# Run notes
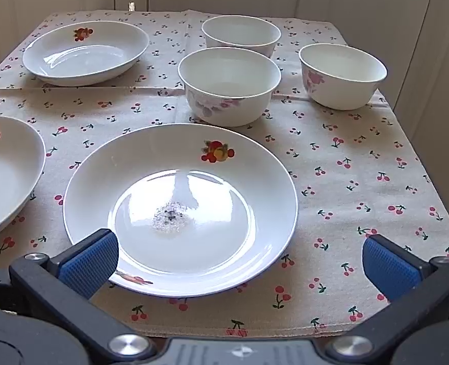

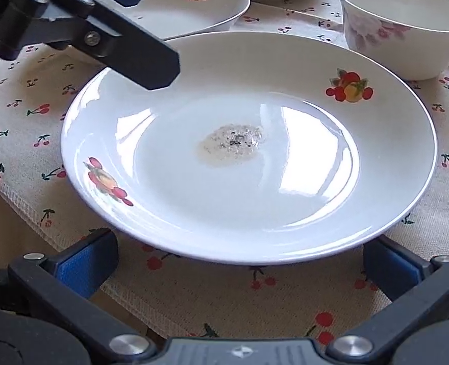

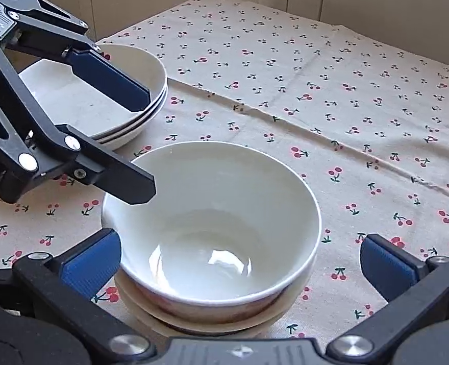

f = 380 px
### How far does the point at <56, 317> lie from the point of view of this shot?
7.1 cm

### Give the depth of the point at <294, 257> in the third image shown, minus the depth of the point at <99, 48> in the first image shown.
-35.5 cm

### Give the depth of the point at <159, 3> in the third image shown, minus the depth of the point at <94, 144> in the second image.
86.1 cm

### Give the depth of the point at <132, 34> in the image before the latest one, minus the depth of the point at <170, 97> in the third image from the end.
-32.6 cm

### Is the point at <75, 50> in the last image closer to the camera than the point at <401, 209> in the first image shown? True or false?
True

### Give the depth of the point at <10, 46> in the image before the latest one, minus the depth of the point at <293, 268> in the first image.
-20.6 cm

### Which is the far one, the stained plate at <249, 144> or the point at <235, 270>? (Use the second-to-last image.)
The stained plate at <249, 144>

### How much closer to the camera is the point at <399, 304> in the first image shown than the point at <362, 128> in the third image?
31.6 cm

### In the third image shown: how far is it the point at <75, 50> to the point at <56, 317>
17.8 cm

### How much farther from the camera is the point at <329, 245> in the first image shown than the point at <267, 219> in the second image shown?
13.7 cm

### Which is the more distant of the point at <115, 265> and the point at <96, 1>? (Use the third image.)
The point at <96, 1>

